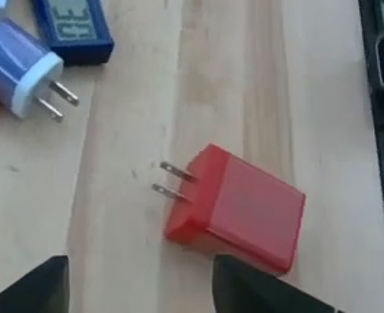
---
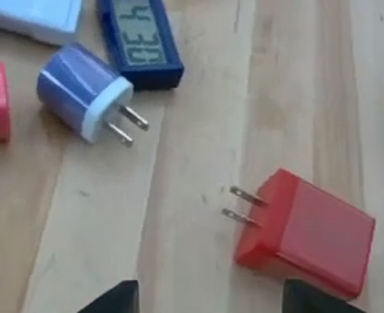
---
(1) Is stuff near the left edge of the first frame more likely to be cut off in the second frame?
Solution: no
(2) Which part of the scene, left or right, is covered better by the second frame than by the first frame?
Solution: left
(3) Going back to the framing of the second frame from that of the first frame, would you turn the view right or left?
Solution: left
